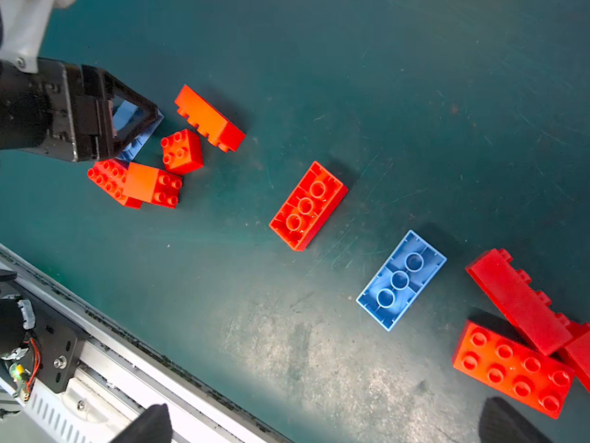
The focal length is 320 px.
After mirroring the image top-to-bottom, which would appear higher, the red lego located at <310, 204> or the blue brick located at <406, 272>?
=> the blue brick
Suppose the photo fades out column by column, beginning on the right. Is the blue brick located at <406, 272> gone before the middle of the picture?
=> yes
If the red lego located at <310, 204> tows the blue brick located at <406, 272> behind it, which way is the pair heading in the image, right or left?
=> left
